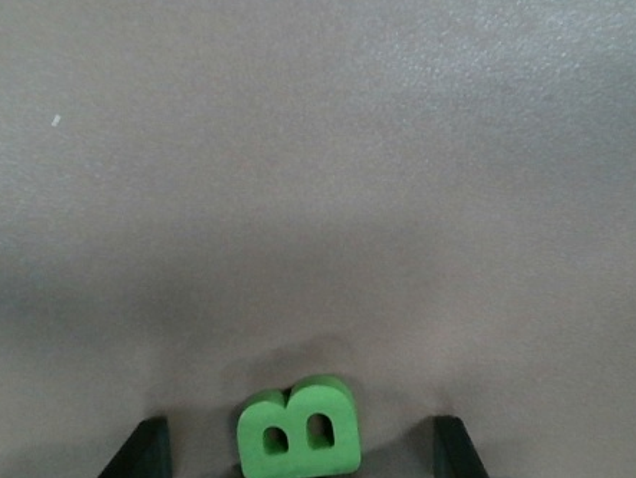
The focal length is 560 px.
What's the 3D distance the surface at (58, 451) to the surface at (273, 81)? About 11.7 cm, straight-line.
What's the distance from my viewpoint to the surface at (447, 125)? Roughly 13.9 cm from the viewpoint.
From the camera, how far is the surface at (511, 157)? 13.9 cm from the camera.
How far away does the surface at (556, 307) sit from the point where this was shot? The surface at (556, 307) sits about 14.4 cm away.
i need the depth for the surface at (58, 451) It's roughly 15.6 cm from the lens.
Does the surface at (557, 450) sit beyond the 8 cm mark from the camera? Yes
